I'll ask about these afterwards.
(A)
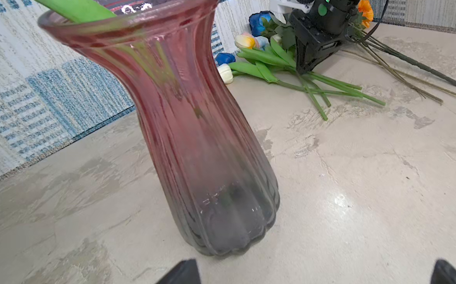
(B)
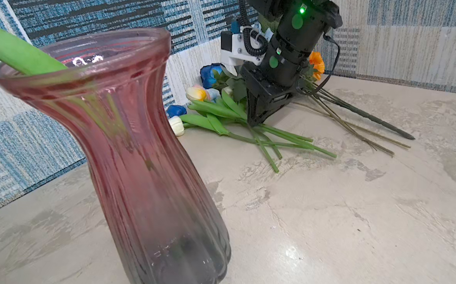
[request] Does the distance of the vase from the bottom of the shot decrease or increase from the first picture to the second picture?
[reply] Decrease
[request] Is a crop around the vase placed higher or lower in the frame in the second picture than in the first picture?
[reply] Lower
